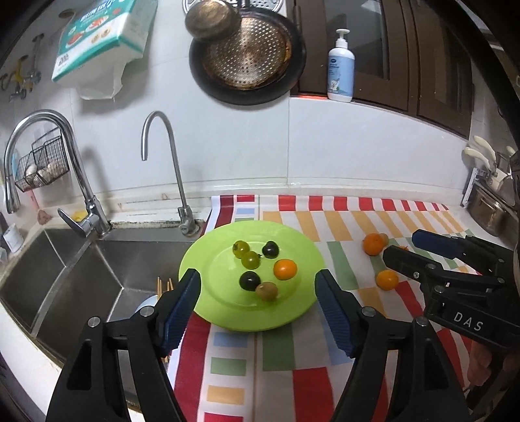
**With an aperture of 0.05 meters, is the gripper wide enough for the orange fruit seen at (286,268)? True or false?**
True

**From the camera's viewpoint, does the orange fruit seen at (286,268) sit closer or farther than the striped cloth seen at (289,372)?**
Farther

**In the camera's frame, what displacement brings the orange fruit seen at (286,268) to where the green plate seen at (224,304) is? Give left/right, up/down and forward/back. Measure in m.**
0.084 meters to the left / 0.043 meters down / 0.026 meters back

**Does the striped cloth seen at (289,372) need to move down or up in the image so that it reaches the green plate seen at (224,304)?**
Up

